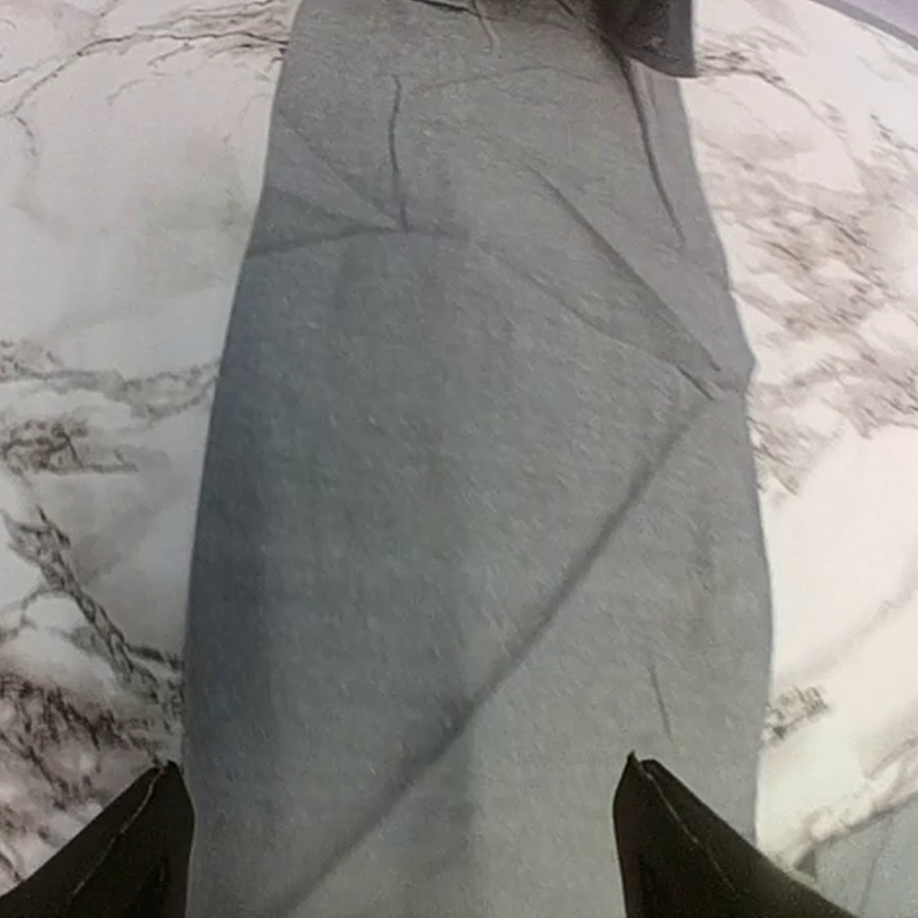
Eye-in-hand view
**Tell me which way, left or right, the TCP should go for the grey cloth @ (483, 571).**
Right.

**What is the remaining forward travel for the fingers to reach the grey cloth @ (483, 571)? Measure in cm. Round it. Say it as you would aloud.**
Nine centimetres.

